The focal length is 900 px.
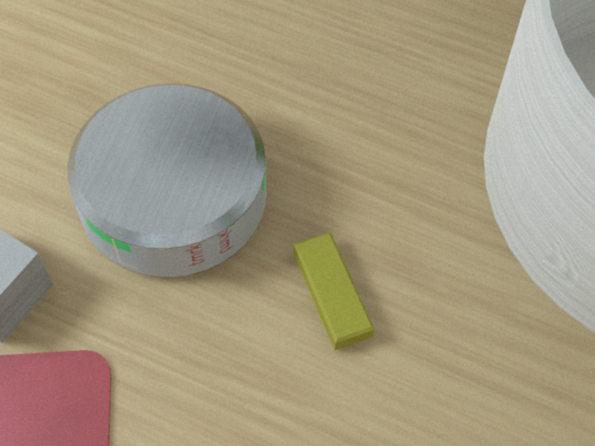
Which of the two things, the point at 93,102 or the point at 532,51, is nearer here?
the point at 532,51

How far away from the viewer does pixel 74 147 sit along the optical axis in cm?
38.5

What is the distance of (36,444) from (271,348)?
0.101 meters

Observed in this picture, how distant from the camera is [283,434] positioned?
359 millimetres

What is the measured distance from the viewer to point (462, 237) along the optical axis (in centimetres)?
40.5

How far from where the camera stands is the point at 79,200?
0.373m

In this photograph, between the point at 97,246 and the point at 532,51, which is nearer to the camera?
the point at 532,51

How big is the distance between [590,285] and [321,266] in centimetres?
11.1

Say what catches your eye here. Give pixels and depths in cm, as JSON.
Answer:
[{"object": "can", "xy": [169, 179], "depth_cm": 37.6}]

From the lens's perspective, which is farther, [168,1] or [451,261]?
[168,1]

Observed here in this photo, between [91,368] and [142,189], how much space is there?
77 millimetres

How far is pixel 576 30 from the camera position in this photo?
45.4 cm

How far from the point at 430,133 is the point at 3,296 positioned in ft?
0.689

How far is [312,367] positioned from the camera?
373 millimetres

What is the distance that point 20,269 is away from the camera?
36.0 cm

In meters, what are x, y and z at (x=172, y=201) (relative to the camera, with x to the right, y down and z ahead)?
(-0.052, -0.009, 0.371)

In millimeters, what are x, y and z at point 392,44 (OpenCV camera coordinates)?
(49, -92, 461)

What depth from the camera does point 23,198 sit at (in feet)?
1.349
